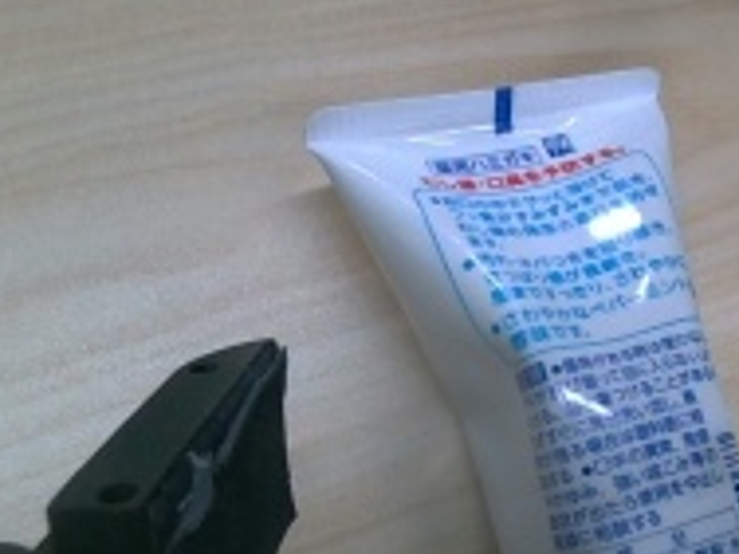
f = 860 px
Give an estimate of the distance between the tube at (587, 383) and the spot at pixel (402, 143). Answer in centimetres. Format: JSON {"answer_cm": 4.9}
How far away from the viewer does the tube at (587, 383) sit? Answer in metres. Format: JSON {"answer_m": 0.111}
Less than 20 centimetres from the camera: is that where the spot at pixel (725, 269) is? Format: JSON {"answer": true}
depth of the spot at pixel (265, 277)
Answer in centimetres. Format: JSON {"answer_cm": 14.8}
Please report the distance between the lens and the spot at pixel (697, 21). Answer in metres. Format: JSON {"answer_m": 0.168}
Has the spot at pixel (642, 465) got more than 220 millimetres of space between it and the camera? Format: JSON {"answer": false}
